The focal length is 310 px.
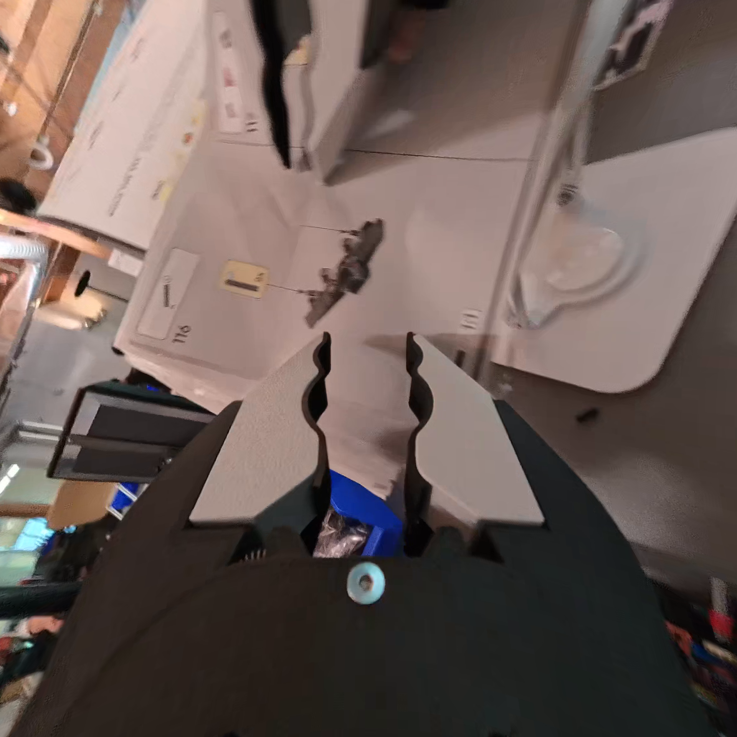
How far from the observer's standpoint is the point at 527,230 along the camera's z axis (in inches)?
5.52

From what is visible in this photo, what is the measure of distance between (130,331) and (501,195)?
0.207 meters

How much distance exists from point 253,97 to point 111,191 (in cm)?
14.4

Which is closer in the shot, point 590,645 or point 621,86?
point 590,645

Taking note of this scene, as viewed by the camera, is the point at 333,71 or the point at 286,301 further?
the point at 286,301

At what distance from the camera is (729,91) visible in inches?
9.94

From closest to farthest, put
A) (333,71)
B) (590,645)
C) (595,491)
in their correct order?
(590,645) < (333,71) < (595,491)

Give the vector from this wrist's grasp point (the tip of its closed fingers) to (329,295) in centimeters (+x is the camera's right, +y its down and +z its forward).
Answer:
(-2.1, -2.4, 1.4)

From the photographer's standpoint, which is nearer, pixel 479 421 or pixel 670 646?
pixel 670 646

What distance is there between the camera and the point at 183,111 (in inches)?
8.01

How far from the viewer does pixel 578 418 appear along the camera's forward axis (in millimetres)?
250

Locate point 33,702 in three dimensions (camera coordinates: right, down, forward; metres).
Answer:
(-0.044, 0.044, 0.041)

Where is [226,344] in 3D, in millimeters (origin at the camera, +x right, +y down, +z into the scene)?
(-78, -13, 169)

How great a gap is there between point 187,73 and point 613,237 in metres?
0.353

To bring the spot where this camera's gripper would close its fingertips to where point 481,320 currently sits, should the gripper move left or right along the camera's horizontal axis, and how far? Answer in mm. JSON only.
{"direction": "right", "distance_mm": 53}

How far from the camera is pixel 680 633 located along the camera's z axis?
164mm

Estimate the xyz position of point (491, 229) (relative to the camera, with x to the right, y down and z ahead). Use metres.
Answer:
(0.058, -0.065, 0.145)

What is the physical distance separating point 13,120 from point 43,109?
39.8 cm

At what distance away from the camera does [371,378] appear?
0.159 meters

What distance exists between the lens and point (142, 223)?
197 millimetres

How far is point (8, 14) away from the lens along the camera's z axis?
3362mm

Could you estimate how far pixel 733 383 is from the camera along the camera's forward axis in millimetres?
197

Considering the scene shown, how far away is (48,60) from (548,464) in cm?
745.0

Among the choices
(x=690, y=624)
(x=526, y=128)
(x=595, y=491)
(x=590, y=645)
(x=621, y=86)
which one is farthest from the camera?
(x=621, y=86)

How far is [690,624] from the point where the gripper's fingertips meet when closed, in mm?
237

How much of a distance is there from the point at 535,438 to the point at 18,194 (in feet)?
22.267

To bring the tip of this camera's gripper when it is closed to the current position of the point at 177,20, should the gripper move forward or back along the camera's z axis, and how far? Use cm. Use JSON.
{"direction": "forward", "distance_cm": 8.1}
